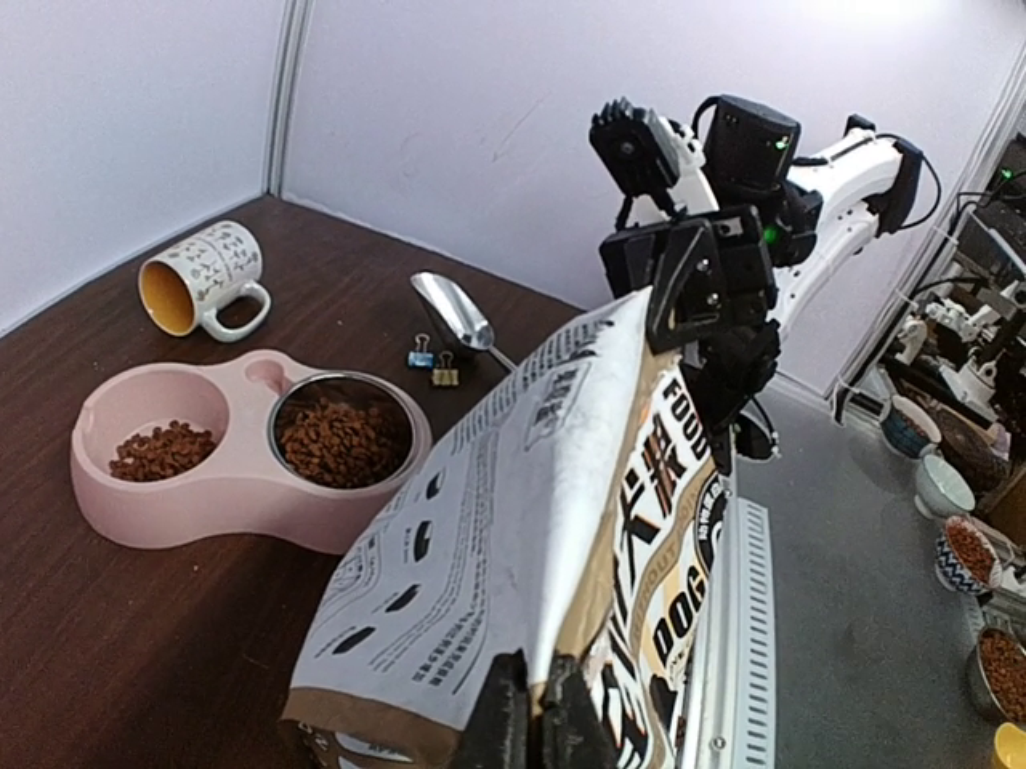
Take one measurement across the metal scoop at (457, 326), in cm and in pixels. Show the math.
True size ~ 5.0 cm
Opposite edges: (442, 338), (478, 311)
Apparent size = sqrt((478 - 442)**2 + (338 - 311)**2) = 45 px
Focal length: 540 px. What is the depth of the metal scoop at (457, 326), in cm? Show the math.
Distance = focal length * true size / apparent size = 540 * 5.0 / 45 = 60.0 cm
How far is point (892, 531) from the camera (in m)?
0.57
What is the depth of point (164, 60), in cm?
48.1
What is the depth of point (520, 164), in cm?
72.9
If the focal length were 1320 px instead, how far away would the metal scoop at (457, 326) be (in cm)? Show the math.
Distance = focal length * true size / apparent size = 1320 * 5.0 / 45 = 146.7 cm
